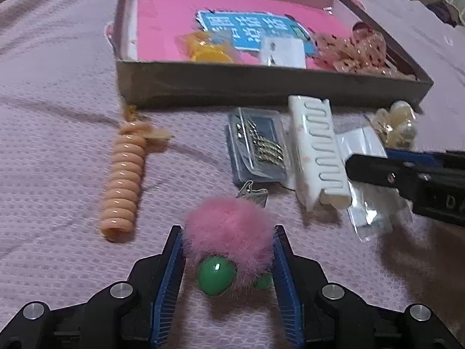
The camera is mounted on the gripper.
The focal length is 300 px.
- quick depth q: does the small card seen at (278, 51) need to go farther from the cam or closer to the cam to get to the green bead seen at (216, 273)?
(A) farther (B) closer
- (B)
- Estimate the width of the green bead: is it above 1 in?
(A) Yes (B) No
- (B)
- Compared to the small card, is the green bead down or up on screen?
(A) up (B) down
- (B)
